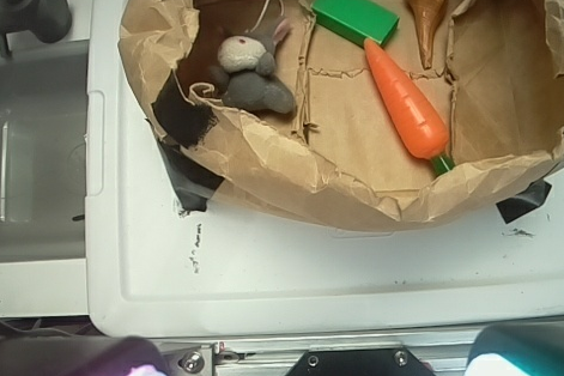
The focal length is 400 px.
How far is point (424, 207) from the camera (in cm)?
17.1
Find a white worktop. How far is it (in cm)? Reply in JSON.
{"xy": [361, 272], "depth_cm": 28.3}
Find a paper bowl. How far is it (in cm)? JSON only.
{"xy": [299, 187], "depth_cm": 16.9}
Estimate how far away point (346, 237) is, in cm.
28.6
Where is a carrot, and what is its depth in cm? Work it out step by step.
Pixel: (406, 105)
Edges: (364, 43), (439, 156)
Size in pixels = √((439 - 364)² + (156 - 43)²) = 136 px
Actual size ≈ 9.8 cm
Distance = focal length · actual size / size in pixels = 400 · 9.8 / 136 = 28.8 cm
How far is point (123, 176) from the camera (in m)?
0.298
